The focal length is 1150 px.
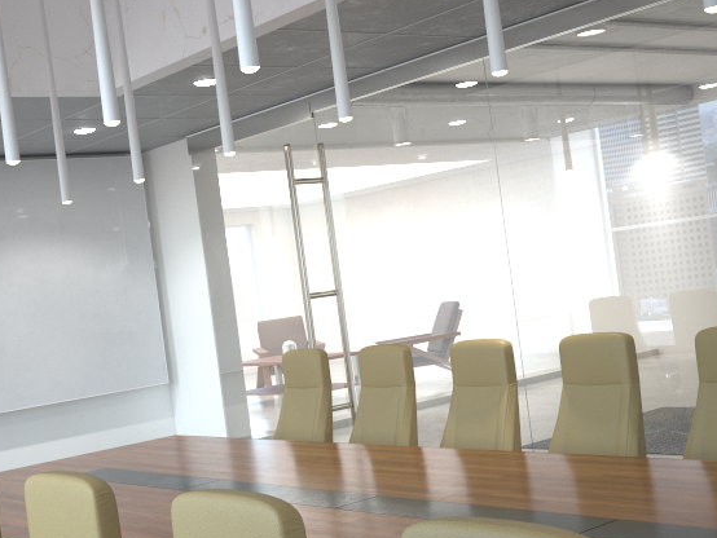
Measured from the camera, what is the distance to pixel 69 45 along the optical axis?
842 centimetres

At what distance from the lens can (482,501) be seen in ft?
15.2

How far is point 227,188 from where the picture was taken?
11273 mm

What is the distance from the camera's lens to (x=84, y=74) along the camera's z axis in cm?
849

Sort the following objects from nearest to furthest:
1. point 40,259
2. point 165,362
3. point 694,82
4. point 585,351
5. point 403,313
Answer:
point 585,351, point 694,82, point 403,313, point 40,259, point 165,362

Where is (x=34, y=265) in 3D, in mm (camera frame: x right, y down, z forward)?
(-3246, -34, 11269)

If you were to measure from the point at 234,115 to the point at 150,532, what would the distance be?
6560 mm

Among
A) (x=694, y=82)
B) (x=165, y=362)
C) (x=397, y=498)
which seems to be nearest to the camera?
(x=397, y=498)

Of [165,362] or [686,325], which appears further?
[165,362]

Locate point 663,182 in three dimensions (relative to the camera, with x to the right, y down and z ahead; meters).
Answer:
(1.97, -0.56, 7.70)

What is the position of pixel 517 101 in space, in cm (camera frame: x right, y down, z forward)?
(114, -122, 853)

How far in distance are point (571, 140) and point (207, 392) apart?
528cm

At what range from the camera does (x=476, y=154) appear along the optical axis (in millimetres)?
8851

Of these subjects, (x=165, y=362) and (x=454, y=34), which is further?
(x=165, y=362)

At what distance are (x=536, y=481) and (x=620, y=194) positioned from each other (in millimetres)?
3483

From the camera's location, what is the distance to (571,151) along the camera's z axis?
8.21 m

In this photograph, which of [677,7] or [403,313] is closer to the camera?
[677,7]

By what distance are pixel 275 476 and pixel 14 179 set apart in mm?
6501

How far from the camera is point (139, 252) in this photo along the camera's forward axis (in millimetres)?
12095

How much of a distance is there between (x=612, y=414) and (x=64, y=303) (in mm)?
7001

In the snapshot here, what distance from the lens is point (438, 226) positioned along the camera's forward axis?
9.21m

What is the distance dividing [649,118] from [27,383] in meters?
6.51

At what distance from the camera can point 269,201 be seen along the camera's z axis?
10.8 metres
